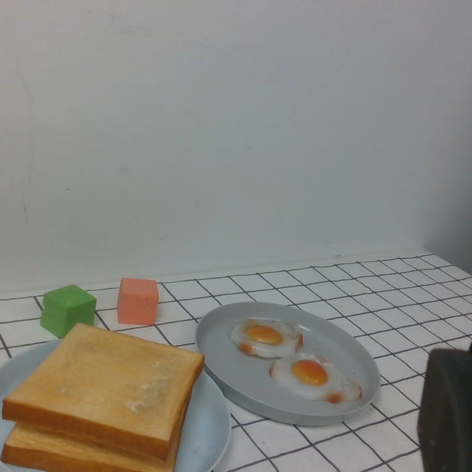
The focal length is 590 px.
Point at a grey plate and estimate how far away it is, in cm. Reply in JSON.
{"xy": [236, 369], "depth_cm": 57.0}
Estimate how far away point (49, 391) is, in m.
0.42
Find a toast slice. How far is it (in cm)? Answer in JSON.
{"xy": [105, 392], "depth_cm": 43.1}
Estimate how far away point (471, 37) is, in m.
0.84
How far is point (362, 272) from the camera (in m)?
0.89
